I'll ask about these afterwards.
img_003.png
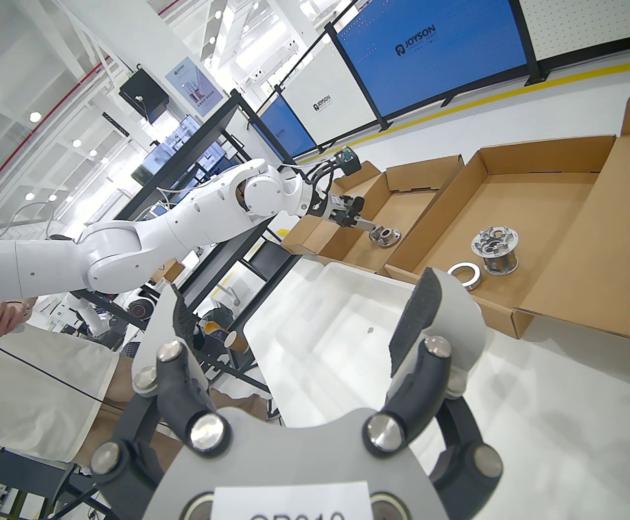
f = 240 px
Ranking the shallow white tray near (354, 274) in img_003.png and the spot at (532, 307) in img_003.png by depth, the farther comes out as the shallow white tray near (354, 274) in img_003.png.
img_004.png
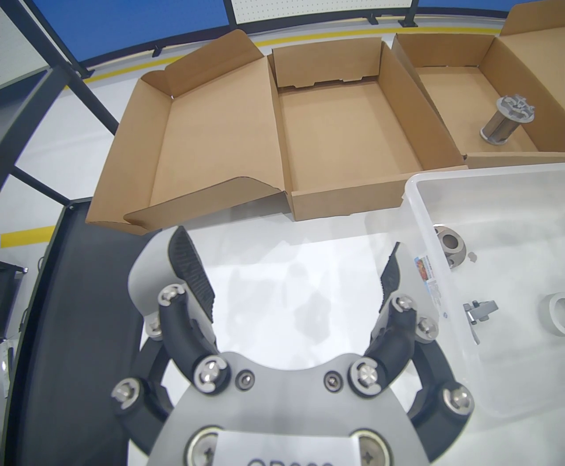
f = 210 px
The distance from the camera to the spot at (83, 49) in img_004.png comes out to 123 cm.
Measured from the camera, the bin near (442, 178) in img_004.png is 19 cm away.
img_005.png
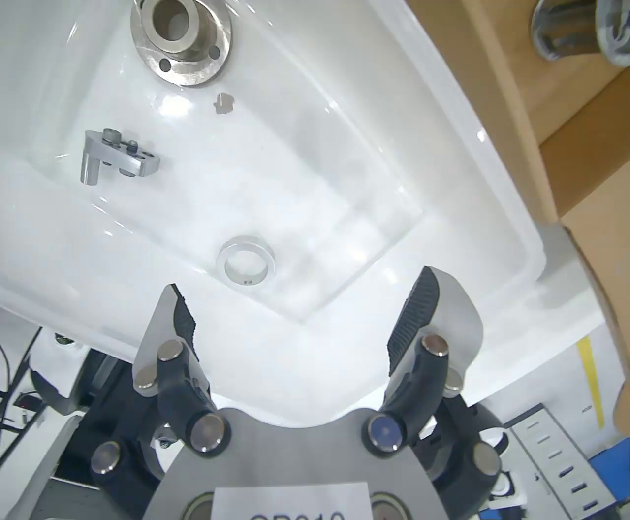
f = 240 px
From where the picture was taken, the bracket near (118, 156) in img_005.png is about 15 cm away.
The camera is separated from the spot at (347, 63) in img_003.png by 216 cm.
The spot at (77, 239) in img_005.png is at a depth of 19 cm.
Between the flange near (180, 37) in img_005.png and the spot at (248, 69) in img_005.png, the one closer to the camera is the flange near (180, 37) in img_005.png.
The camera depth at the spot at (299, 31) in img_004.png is 125 cm.
